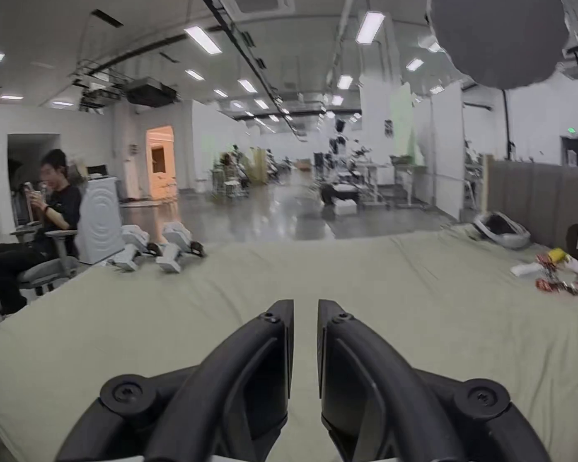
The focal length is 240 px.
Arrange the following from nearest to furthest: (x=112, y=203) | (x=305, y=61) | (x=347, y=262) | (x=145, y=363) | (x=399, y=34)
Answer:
(x=145, y=363), (x=347, y=262), (x=112, y=203), (x=399, y=34), (x=305, y=61)

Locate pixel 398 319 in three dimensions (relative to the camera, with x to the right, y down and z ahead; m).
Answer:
(0.249, 0.214, 0.490)

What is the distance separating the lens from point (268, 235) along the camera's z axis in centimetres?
297.1

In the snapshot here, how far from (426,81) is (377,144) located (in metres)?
3.14

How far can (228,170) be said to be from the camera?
621.0cm

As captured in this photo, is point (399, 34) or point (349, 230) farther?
point (399, 34)

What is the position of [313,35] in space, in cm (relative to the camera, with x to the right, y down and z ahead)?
(61.2, -553.1, 508.2)

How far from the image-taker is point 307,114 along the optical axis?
6760 millimetres

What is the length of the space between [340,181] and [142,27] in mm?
5759

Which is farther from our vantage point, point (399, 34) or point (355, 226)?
point (399, 34)

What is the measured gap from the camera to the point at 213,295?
0.66 m

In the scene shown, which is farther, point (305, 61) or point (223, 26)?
point (305, 61)

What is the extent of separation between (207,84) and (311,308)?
26.708 feet

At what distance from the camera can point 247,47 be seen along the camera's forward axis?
18.163 feet

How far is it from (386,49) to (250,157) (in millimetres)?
5161

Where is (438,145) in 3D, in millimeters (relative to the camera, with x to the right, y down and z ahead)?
(2158, -1196, 2765)

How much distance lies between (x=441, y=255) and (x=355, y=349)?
0.88 m

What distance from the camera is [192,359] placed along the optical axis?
0.41m

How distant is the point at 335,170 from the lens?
13.629 feet

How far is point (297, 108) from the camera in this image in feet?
23.15

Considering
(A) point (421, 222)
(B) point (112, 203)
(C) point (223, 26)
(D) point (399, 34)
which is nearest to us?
(B) point (112, 203)

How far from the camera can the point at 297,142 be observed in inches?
272.66

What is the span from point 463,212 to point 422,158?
134.3 centimetres
